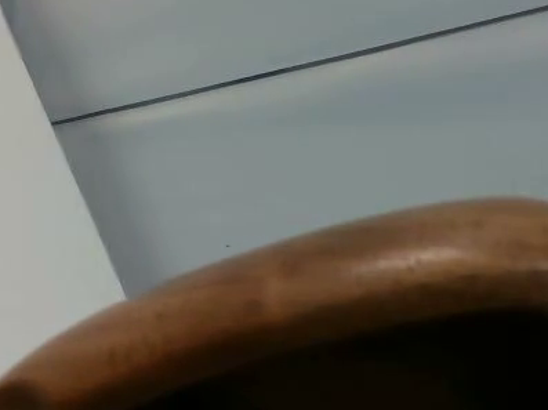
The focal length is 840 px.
So how far away from us is the spot at (72, 50) in this picture?
approx. 573 mm
Work out how far the spot at (80, 285) is from the camera's viewpoint.
approx. 573 mm
distance camera the spot at (222, 147)
approx. 570 mm
I want to know how far the spot at (336, 60) is from the camera.
approx. 522 mm
